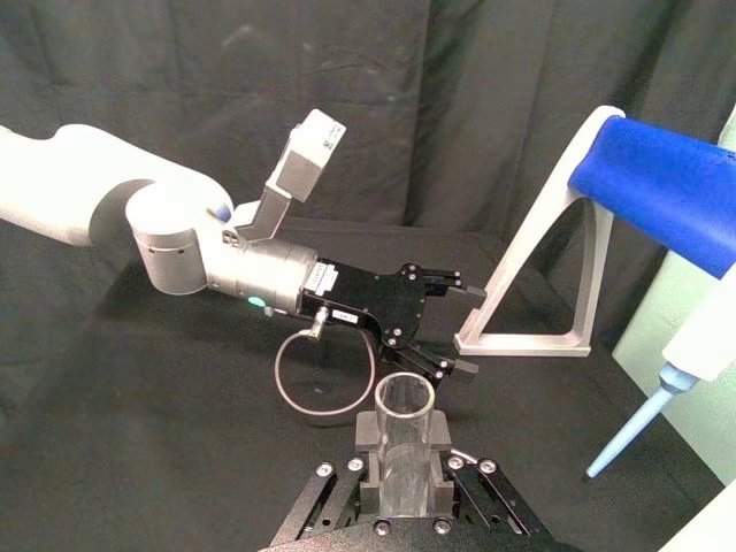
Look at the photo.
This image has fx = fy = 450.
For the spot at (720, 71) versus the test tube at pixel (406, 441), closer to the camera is the test tube at pixel (406, 441).
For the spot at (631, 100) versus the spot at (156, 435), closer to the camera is the spot at (156, 435).
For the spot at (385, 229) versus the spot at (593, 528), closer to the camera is the spot at (593, 528).
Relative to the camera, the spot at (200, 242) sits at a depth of 360 mm.
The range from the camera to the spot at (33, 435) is 355 mm.
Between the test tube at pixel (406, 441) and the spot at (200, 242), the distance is 263 mm.
